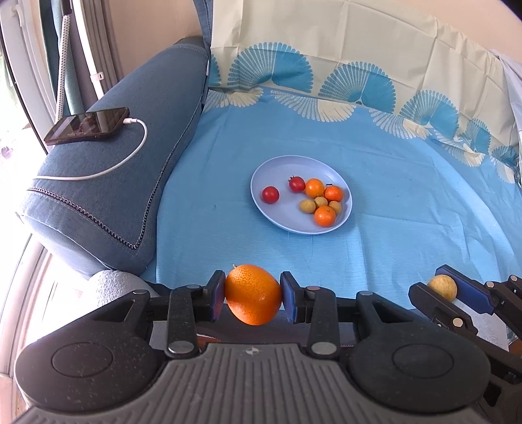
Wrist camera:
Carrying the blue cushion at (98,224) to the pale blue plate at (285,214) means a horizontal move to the right in the frame.
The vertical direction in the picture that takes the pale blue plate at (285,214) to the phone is up.
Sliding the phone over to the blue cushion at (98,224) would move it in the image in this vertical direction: down.
